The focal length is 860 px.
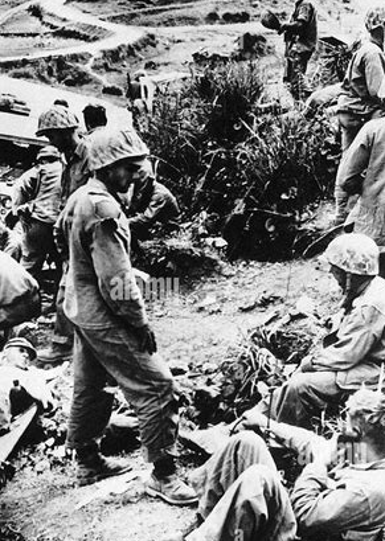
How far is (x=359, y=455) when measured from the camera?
151 inches

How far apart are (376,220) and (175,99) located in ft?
12.9

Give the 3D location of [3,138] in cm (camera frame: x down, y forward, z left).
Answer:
(-149, 968, 213)

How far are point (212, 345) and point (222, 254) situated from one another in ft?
4.94

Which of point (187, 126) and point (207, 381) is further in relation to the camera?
point (187, 126)

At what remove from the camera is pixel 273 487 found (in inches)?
145

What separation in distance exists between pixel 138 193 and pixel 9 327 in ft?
5.12

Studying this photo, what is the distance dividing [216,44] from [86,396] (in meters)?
5.78

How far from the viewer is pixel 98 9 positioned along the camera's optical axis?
851 centimetres

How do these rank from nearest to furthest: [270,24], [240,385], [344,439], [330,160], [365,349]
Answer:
[344,439]
[365,349]
[240,385]
[330,160]
[270,24]

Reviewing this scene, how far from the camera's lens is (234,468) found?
3915 millimetres

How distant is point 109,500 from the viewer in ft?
15.5

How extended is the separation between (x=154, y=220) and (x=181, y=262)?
0.46 m

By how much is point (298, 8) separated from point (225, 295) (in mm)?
3454

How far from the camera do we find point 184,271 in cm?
745

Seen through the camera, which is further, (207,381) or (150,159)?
(150,159)

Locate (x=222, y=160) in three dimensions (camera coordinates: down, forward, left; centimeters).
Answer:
(-103, 821, -28)

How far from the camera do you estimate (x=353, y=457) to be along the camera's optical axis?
3.85m

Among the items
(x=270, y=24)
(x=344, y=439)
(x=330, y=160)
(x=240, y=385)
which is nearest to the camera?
(x=344, y=439)

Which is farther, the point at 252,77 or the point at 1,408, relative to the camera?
the point at 252,77

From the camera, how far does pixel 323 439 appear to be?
4268 mm

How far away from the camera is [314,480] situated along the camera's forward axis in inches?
153

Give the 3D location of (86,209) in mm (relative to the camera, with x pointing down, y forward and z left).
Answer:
(-317, 4482, 552)
